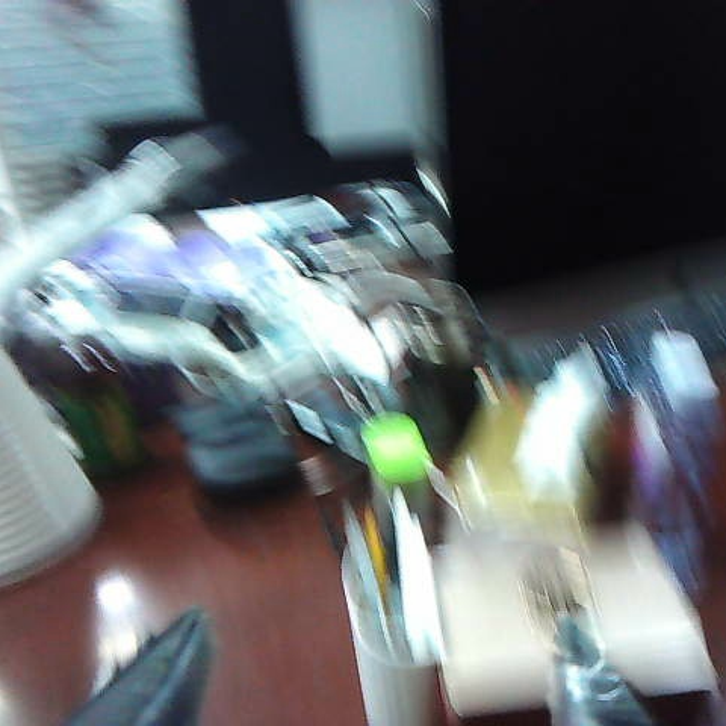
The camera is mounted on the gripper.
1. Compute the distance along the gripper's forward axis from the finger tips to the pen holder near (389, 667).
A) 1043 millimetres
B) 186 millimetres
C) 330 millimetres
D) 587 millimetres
B) 186 millimetres
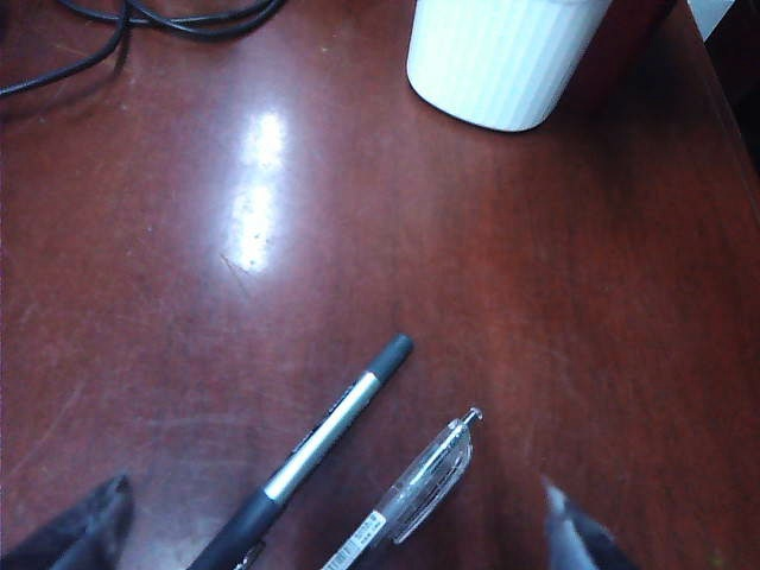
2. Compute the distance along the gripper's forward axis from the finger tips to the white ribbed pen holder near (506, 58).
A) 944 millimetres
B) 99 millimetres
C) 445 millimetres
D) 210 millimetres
D) 210 millimetres
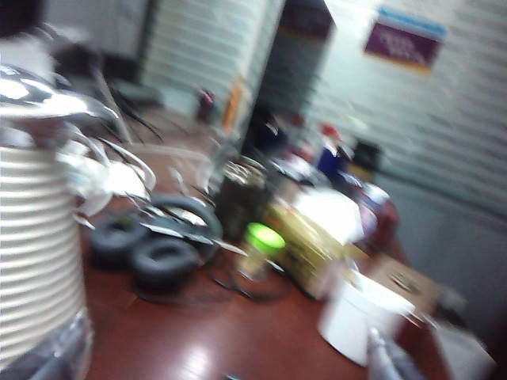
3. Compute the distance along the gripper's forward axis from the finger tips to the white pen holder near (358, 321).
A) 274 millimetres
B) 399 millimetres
A) 274 millimetres
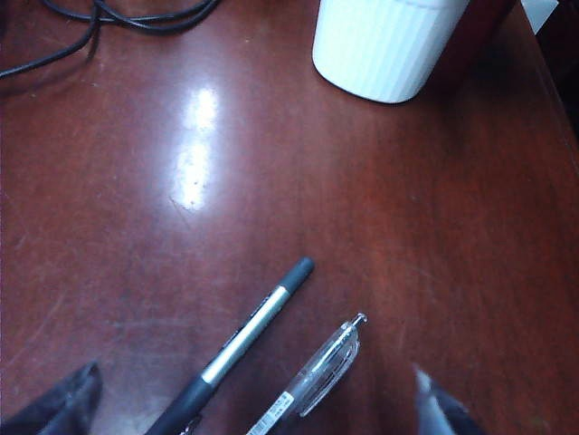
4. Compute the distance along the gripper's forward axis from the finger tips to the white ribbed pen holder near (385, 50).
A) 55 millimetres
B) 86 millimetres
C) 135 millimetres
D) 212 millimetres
D) 212 millimetres
